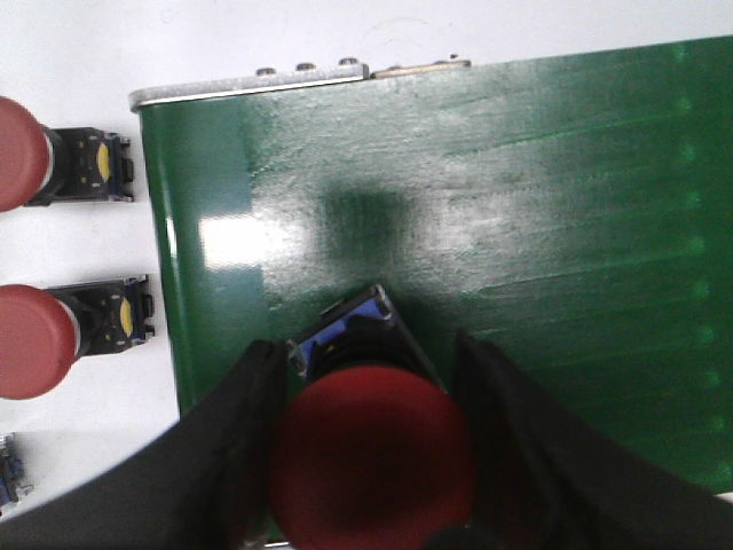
### ok so the spot at (147, 473) and the spot at (313, 135), which one is further away from the camera in this shot
spot at (313, 135)

### ok so the spot at (414, 258) and the spot at (341, 36), which one is further away from the camera in this shot
spot at (341, 36)

### What's the distance from my viewpoint to the spot at (707, 179) in cm? Round it.
18

### Between the spot at (414, 258) and the spot at (313, 135), what's the distance in cm? Round it.
5

### Quick one: depth of the spot at (678, 54) in cm? Round it.
18

### Tell me how far into the scene the spot at (620, 323) sits, measured from the camera. [cm] Round it.
18

### How far is the spot at (678, 54) from the spot at (147, 473) in cm? Round it.
19

